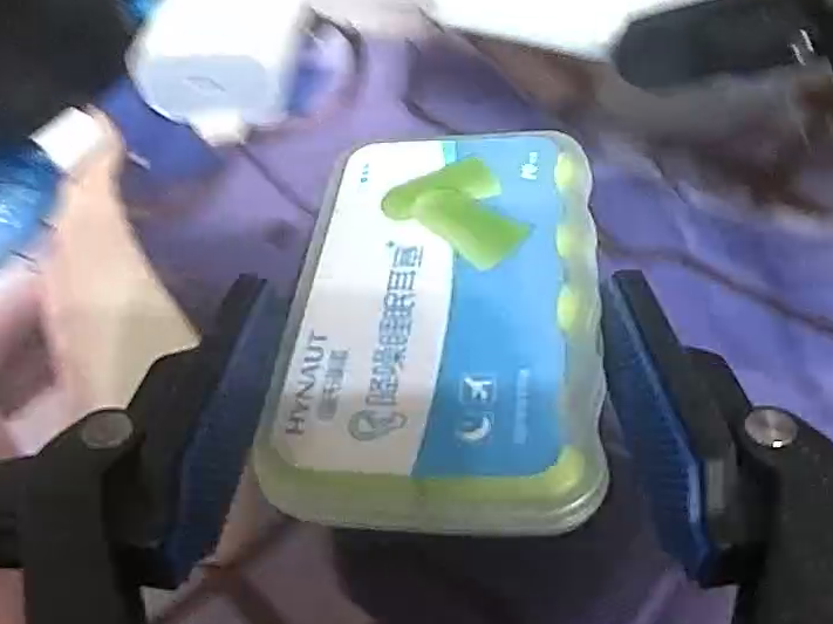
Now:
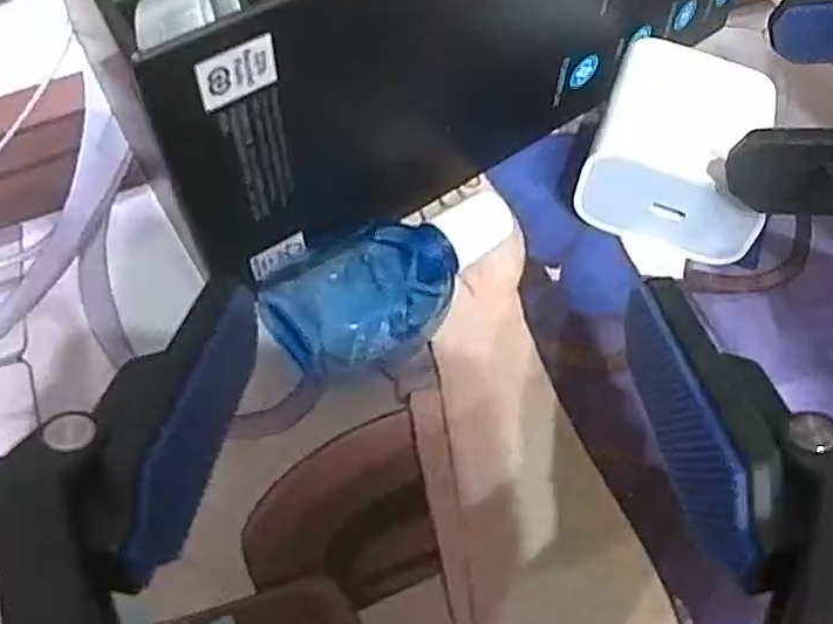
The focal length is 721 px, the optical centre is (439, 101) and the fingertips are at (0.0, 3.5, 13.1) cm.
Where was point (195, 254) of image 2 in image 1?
out of view
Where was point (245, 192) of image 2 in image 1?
out of view
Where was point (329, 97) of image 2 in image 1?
out of view
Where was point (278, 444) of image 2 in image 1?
out of view
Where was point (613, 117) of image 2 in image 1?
[154, 28]
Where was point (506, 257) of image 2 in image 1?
[104, 156]
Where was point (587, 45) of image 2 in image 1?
out of view
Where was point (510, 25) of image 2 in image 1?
out of view
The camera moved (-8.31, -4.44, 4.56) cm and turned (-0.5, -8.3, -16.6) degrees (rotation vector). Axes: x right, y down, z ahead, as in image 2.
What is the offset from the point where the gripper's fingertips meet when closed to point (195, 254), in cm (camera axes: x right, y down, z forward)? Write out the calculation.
Same point in image 1: out of view, so can't triangulate
Depth by eye ≈ 13.8 cm
Right of the camera ≈ -5.0 cm
Down from the camera ≈ 3.1 cm
Offset = (right, down, depth) − fingertips = (-5.0, 3.1, 13.8) − (0.0, 3.5, 13.1) = (-5.0, -0.4, 0.7) cm
If I closed now, would that point be between the fingertips? maybe
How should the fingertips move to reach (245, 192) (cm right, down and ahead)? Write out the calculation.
Same point in image 1: out of view, so can't triangulate
Depth by eye ≈ 12.3 cm
Right of the camera = (x − centre x) × depth / focal length = (245 − 439) × 12.3 / 721 = -3.3 cm
Down from the camera = (y − centre y) × depth / focal length = (192 − 101) × 12.3 / 721 = 1.6 cm
Offset = (right, down, depth) − fingertips = (-3.3, 1.6, 12.3) − (0.0, 3.5, 13.1) = (-3.3, -1.9, -0.8) cm
If I closed now, would that point be between the fingertips? no
